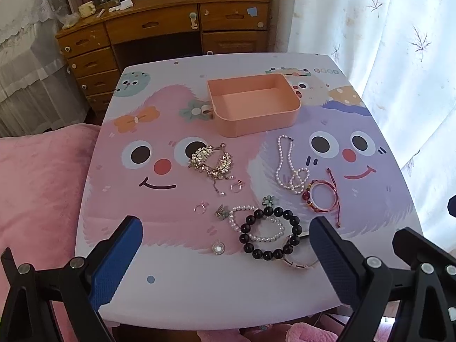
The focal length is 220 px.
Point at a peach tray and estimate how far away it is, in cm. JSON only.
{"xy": [248, 104], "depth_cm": 46.9}
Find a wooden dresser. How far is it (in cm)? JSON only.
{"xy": [229, 18], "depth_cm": 89.5}
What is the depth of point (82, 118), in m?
1.296
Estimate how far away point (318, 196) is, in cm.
34.4
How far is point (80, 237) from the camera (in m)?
0.304
